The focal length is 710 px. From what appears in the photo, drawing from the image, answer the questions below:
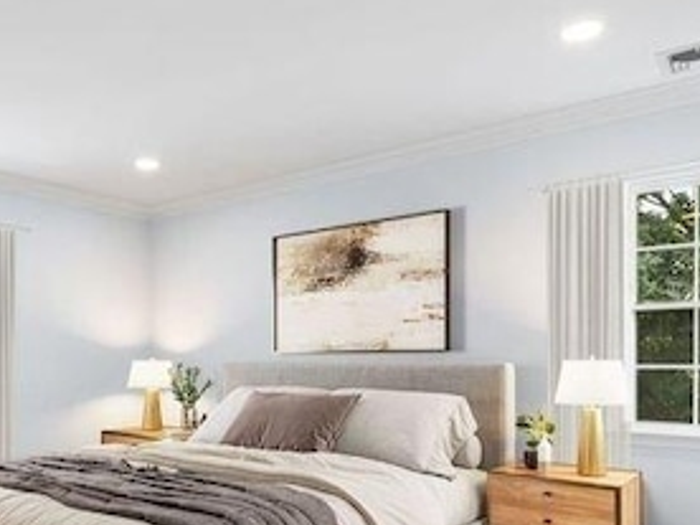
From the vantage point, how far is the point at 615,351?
3.99 meters

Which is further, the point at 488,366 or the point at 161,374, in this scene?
the point at 161,374

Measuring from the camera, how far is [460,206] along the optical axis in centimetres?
461

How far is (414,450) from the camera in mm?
3697

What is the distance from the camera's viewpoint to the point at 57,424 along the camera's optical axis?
5.02 metres

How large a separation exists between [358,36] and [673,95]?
1.74 metres

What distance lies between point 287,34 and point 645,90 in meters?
1.92

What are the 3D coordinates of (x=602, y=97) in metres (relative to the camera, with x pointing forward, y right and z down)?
(4.12, 1.23, -0.81)

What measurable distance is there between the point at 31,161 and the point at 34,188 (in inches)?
22.1

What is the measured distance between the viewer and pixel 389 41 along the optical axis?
3292 millimetres

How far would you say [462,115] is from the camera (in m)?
4.27

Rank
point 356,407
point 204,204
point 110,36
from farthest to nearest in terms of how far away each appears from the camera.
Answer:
point 204,204, point 356,407, point 110,36

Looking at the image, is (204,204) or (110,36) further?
(204,204)

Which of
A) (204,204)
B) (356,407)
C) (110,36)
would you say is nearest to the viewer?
(110,36)

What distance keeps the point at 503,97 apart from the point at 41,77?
2.34 m

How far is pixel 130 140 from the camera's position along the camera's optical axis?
14.1 feet

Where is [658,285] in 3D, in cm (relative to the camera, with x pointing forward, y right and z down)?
(415, 155, 16)

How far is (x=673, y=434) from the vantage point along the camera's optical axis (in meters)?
3.93

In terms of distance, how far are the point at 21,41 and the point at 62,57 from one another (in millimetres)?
210

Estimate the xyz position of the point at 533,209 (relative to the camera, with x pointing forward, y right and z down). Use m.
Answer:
(4.37, 0.98, -0.27)

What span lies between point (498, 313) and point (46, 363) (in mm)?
3214

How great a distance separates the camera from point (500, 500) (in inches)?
144

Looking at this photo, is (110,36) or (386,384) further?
(386,384)
